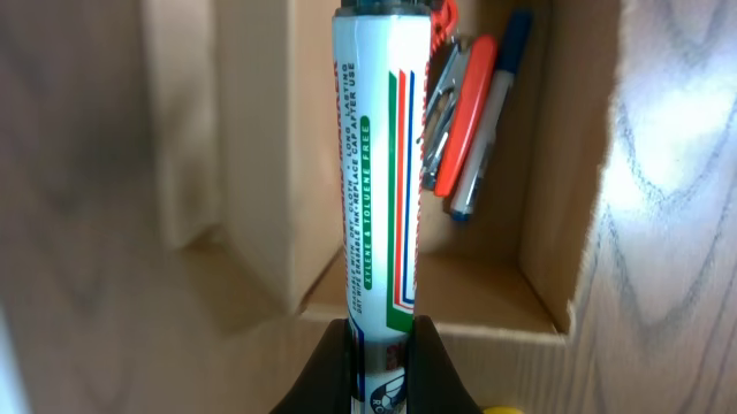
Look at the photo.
Distance of the spot at pixel (x=180, y=181) from the lens in centimetres? No need to be exact. Leave out the unit.
Answer:
27
Distance of the spot at pixel (x=584, y=110) from the lens in centimetres? No need to be exact. Leave out the unit.
Answer:
18
Distance of the spot at pixel (x=441, y=201) from the lens in centimetres? No need to be exact. Leave out the unit.
Answer:
27
